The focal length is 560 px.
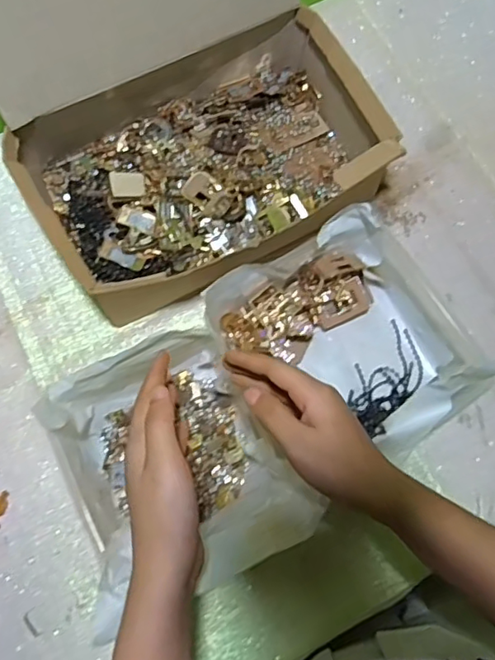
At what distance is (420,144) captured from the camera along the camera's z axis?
2.034 ft

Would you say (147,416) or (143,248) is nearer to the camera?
(147,416)

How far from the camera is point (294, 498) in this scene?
44.9cm

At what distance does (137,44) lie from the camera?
19.57 inches

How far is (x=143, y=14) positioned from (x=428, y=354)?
422 mm

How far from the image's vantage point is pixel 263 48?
23.27 inches

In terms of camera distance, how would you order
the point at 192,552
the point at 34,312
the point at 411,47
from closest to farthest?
1. the point at 192,552
2. the point at 34,312
3. the point at 411,47

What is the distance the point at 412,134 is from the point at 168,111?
28.2cm

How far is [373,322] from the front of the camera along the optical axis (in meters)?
0.574

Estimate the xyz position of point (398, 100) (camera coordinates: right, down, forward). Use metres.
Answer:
(0.180, -0.276, 0.633)

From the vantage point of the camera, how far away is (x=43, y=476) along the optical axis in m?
0.539

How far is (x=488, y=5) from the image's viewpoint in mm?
662

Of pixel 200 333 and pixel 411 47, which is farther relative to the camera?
pixel 411 47

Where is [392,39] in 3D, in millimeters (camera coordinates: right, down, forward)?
(180, -363, 651)

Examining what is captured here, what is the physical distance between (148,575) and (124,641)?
3.3 centimetres

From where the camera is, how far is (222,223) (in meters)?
0.550

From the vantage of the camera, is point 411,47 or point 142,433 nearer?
point 142,433

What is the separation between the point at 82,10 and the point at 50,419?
348 millimetres

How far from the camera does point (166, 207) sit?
0.538m

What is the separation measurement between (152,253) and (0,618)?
1.093ft

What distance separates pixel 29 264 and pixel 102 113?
0.177 metres

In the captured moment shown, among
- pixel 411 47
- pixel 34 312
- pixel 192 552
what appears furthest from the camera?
pixel 411 47

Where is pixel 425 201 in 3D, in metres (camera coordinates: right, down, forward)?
(0.196, -0.144, 0.600)
